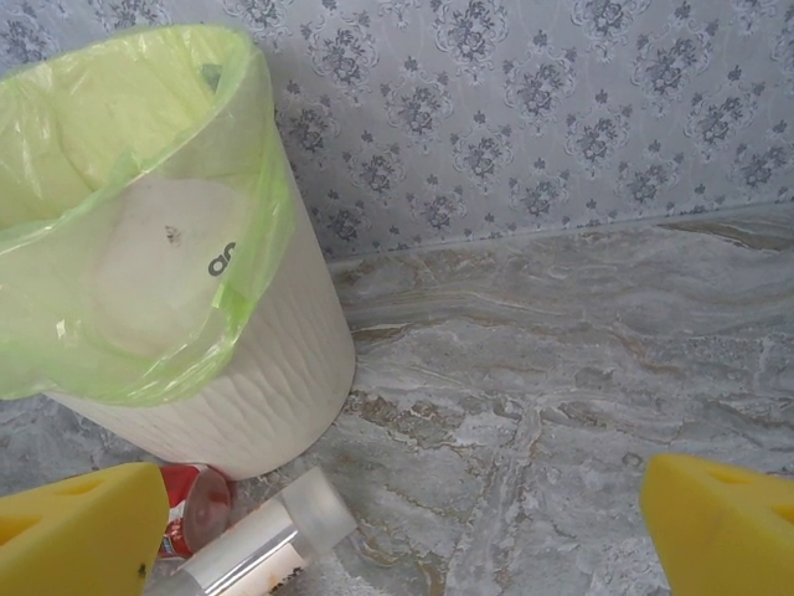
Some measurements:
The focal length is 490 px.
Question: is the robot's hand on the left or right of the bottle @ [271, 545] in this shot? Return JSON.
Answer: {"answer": "right"}

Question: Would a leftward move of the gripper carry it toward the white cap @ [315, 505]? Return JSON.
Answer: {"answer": true}

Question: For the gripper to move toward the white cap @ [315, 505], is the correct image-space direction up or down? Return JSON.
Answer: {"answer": "down"}

